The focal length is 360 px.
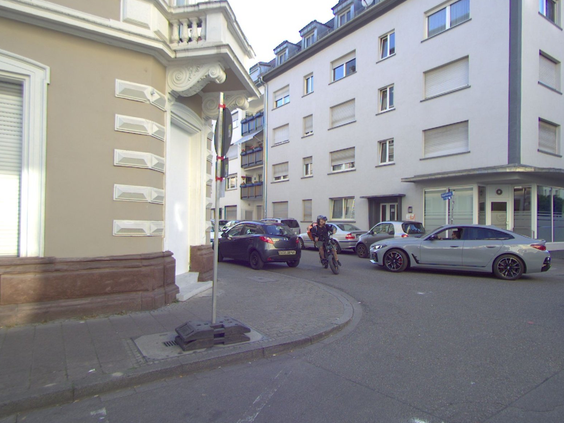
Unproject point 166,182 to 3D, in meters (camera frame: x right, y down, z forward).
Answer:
(-2.30, -0.56, 7.01)

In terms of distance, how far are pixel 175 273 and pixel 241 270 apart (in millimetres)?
2866

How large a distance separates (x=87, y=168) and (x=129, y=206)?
827 millimetres

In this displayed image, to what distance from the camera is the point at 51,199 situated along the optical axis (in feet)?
16.7

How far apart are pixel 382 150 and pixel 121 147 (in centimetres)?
1728

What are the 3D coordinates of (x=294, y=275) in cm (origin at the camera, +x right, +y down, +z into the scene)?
(32, 166, 964)

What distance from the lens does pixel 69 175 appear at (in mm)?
5222

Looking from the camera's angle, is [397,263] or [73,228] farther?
[397,263]

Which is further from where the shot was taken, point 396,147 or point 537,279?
point 396,147

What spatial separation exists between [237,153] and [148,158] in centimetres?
2660

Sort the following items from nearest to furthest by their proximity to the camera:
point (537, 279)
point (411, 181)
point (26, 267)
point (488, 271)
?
point (26, 267) → point (537, 279) → point (488, 271) → point (411, 181)

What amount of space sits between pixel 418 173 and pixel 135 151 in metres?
13.4

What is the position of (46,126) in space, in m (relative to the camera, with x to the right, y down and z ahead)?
(-3.40, -1.18, 5.04)

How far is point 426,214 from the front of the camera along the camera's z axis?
17.0 metres

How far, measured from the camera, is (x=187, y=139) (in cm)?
790

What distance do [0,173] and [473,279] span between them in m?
9.99

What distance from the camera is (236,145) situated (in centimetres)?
3239

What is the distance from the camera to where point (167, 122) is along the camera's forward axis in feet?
23.1

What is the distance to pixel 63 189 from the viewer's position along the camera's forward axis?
518 centimetres

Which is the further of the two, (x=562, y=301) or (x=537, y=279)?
(x=537, y=279)

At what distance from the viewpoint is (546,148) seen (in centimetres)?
1610

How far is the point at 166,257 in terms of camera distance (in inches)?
250

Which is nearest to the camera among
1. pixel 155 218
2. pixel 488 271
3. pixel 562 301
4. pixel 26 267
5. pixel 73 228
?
pixel 26 267
